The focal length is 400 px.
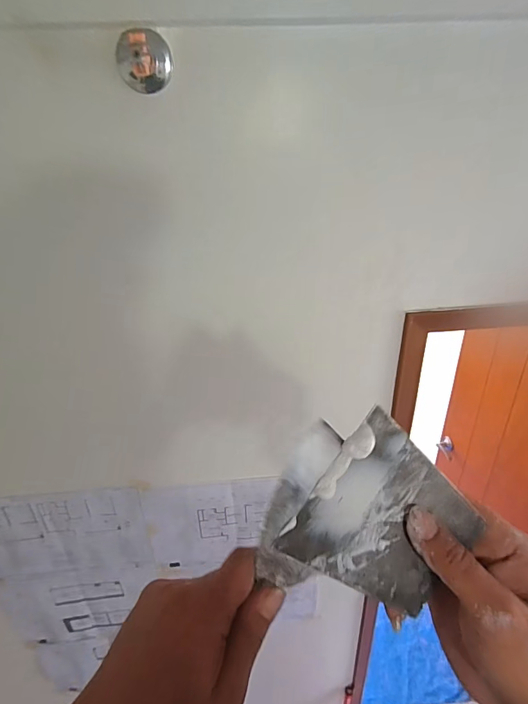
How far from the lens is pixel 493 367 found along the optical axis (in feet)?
5.629

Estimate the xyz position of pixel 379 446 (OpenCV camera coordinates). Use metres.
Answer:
(0.073, 0.060, 0.251)

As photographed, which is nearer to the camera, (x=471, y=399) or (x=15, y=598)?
(x=15, y=598)

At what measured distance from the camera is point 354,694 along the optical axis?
146.4 cm

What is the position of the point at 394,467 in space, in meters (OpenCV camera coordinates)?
(0.082, 0.073, 0.252)

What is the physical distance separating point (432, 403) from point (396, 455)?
2.015 meters

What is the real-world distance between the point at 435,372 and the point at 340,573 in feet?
6.480

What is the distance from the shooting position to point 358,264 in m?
0.707

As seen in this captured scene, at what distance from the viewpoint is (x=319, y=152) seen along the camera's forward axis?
65.4cm

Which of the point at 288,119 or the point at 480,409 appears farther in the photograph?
the point at 480,409

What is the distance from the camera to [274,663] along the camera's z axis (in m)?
1.942

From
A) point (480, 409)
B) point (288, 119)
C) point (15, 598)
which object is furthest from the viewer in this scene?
point (480, 409)

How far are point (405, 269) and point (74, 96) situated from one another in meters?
0.579

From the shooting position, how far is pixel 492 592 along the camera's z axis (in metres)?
0.213

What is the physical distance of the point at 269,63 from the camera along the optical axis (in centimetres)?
59.1

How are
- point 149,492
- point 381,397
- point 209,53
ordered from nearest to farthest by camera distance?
1. point 209,53
2. point 381,397
3. point 149,492

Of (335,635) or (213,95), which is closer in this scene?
(213,95)

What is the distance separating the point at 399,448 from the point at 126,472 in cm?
76.6

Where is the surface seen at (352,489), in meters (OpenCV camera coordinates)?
(0.056, 0.088, 0.254)

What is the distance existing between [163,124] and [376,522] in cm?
58.1

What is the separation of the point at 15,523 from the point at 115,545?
0.227 metres

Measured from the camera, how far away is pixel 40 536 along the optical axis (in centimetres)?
93.2

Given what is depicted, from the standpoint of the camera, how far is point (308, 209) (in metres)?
0.680
